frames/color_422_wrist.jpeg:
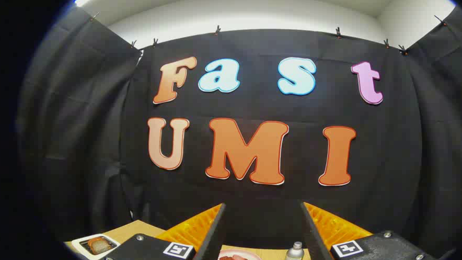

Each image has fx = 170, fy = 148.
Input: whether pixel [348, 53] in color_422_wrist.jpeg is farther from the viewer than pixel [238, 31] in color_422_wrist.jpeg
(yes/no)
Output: No.
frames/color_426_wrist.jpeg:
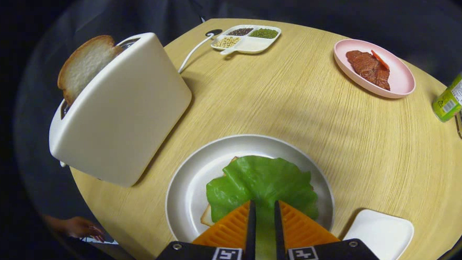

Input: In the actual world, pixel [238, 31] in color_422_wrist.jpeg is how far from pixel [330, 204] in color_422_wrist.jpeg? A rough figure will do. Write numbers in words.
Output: One hundred twenty-one centimetres.
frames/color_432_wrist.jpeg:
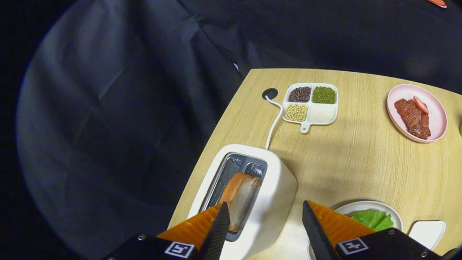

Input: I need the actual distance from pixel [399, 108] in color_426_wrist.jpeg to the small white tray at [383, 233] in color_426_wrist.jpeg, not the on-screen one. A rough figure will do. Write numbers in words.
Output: Twenty-five centimetres.
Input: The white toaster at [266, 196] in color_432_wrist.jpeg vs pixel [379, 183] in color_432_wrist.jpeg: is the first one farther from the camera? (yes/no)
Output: No.
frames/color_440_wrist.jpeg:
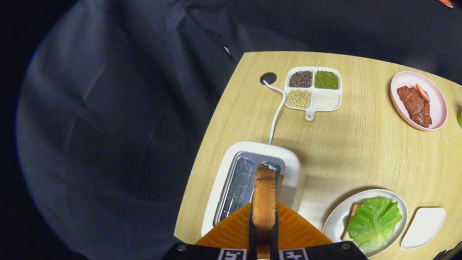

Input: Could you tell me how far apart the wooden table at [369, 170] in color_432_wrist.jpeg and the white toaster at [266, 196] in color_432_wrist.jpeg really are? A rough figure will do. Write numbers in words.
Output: Twenty-six centimetres.
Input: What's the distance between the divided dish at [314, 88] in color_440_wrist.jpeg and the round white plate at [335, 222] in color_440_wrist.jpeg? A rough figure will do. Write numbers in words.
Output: Thirty-eight centimetres.
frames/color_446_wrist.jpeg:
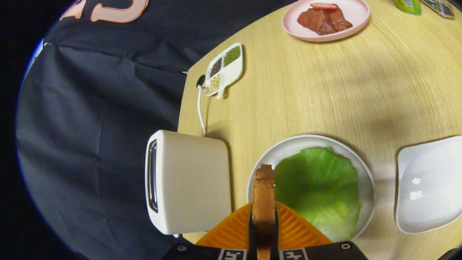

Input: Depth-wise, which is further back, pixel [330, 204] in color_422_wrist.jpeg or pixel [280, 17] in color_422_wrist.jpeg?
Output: Pixel [280, 17] in color_422_wrist.jpeg.
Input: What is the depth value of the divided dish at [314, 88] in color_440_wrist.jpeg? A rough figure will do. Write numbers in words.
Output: Forty-one centimetres.
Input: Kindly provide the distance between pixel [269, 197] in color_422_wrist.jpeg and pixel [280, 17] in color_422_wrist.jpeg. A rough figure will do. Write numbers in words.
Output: One hundred thirty centimetres.
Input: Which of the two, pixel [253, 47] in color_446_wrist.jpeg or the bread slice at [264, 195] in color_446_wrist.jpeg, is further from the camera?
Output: Pixel [253, 47] in color_446_wrist.jpeg.
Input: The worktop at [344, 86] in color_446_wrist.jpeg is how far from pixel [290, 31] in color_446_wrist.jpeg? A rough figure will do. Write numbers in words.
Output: Twenty centimetres.
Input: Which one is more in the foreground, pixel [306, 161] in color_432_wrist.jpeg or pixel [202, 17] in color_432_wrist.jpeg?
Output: Pixel [306, 161] in color_432_wrist.jpeg.
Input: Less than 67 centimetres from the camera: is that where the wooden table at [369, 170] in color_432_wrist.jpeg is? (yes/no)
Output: Yes.
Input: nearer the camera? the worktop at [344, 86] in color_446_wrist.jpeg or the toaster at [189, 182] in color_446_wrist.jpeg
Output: The worktop.
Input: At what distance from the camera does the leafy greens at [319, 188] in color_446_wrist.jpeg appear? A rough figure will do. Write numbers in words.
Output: Nineteen centimetres.
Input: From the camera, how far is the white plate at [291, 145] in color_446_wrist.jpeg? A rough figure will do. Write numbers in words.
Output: Twenty-five centimetres.
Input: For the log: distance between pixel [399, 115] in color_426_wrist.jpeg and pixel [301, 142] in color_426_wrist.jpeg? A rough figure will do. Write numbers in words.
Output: Twenty-one centimetres.
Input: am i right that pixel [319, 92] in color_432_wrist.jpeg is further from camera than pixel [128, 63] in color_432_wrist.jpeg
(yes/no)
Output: No.
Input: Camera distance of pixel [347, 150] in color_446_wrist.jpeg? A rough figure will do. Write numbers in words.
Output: Seventeen centimetres.
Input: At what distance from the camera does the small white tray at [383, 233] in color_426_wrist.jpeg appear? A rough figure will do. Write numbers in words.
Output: Eleven centimetres.
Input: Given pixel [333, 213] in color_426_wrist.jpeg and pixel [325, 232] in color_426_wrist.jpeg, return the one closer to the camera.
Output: Pixel [325, 232] in color_426_wrist.jpeg.
